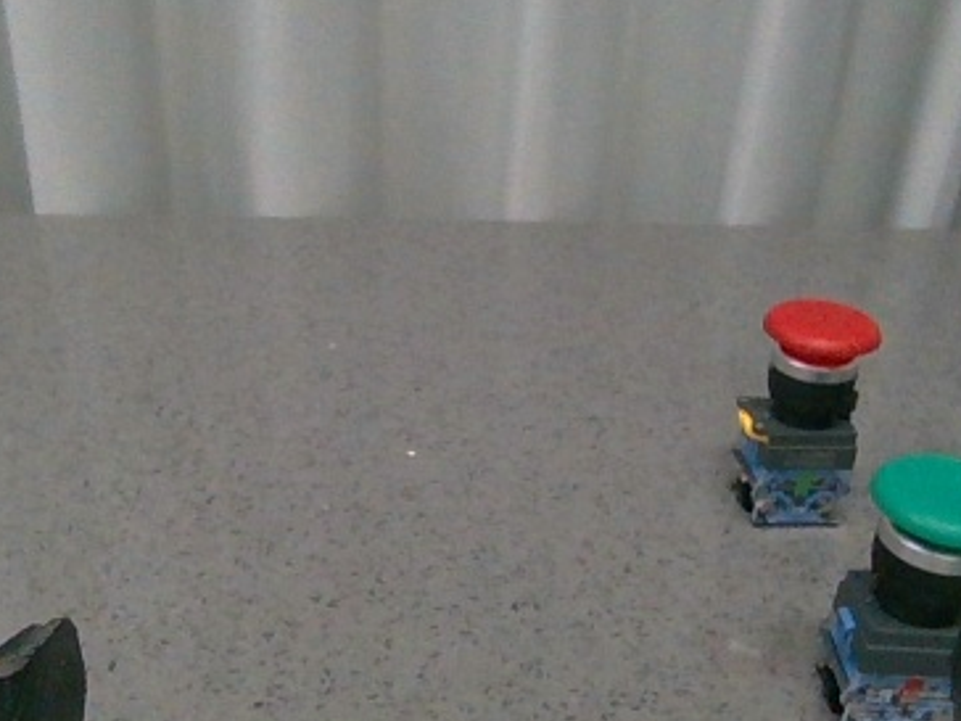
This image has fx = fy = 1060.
Width across the red cap at (x=822, y=334), please. I need it in m.
0.04

